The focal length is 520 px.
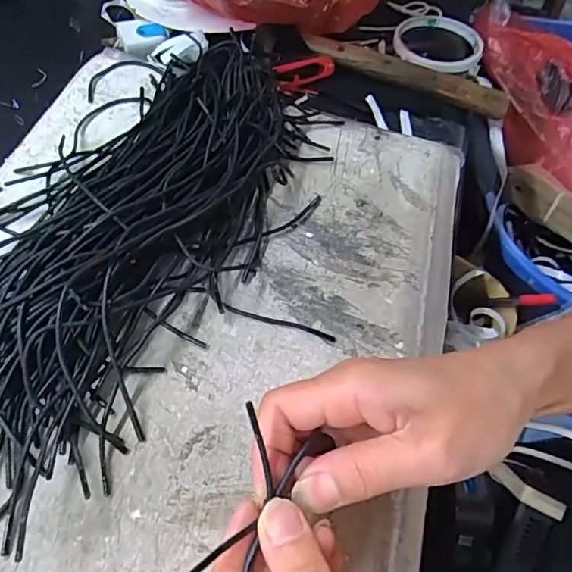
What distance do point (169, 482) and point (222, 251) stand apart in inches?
5.42

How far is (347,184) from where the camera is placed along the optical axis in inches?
14.98

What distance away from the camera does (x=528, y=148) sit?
2.234 feet

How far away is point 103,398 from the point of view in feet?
0.901

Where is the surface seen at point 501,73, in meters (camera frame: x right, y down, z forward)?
(0.267, -0.265, 0.655)

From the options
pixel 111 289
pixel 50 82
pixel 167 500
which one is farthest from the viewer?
pixel 50 82

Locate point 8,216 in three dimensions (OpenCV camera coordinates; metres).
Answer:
(-0.178, -0.044, 0.317)

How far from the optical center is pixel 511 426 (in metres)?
0.223

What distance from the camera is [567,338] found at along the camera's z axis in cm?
27.3

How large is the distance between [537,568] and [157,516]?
0.229 metres

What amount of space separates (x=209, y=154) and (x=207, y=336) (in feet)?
0.383

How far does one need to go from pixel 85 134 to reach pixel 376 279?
233 mm

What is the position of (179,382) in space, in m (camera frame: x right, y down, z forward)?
(-0.059, 0.052, 0.288)

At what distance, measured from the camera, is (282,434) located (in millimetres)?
228

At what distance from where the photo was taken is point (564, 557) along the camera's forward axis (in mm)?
325

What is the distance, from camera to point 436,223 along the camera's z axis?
37.6 centimetres

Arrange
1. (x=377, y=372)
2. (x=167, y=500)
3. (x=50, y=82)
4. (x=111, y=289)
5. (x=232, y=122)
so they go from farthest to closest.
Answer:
1. (x=50, y=82)
2. (x=232, y=122)
3. (x=111, y=289)
4. (x=167, y=500)
5. (x=377, y=372)

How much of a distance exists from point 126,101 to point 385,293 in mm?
245

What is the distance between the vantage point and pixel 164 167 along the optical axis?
1.048 feet

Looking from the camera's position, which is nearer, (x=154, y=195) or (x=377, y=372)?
(x=377, y=372)

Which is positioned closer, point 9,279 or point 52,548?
point 52,548

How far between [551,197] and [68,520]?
1.928 ft

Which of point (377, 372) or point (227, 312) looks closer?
point (377, 372)
